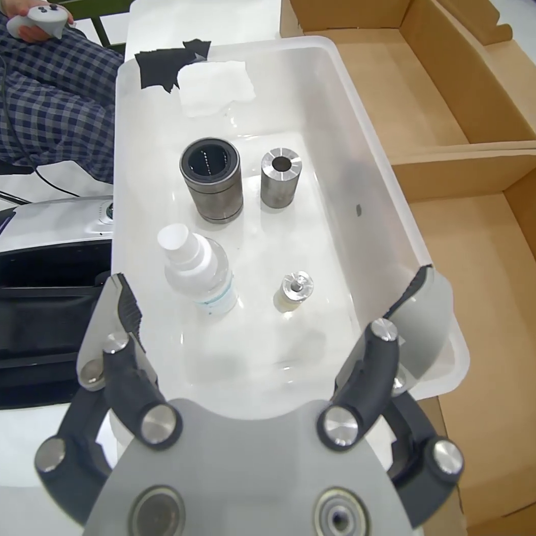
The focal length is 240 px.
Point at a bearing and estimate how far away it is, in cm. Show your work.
Location: (211, 187)
Endpoints: (200, 139), (231, 218)
Apparent size = sqrt((231 - 200)^2 + (218 - 139)^2) = 85 px
Real size ≈ 7.8 cm
Depth = focal length * real size / apparent size = 240 * 7.8 / 85 = 22.0 cm
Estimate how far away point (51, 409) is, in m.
0.405
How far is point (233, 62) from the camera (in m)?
0.218
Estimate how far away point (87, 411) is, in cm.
7.4
